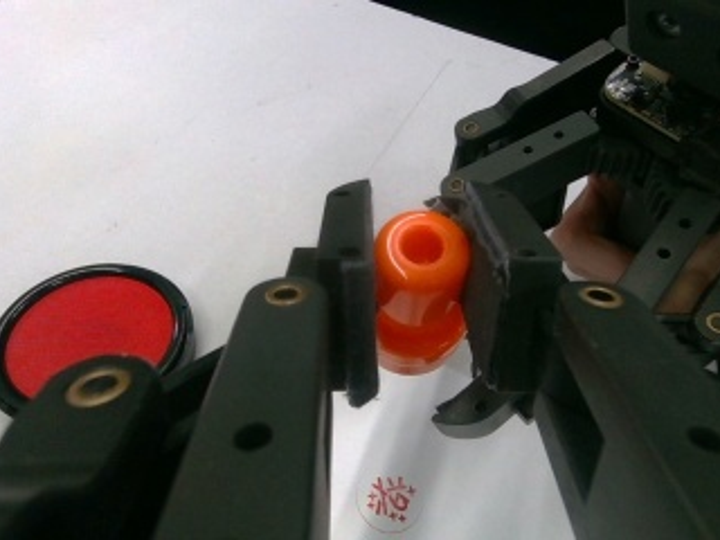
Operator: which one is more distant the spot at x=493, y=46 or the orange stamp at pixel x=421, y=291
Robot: The spot at x=493, y=46
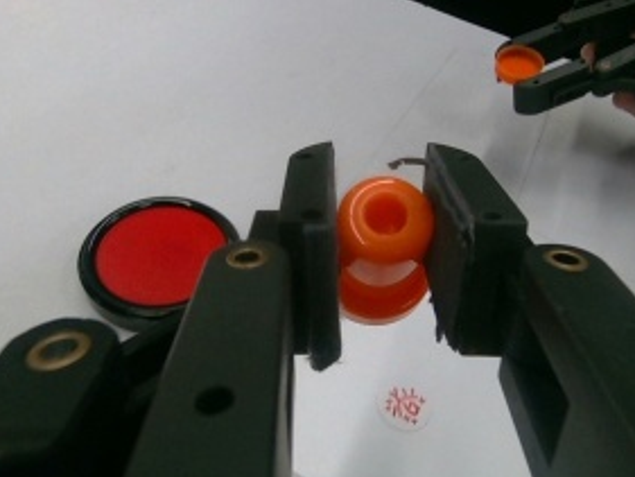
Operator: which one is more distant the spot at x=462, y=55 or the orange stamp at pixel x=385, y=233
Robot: The spot at x=462, y=55
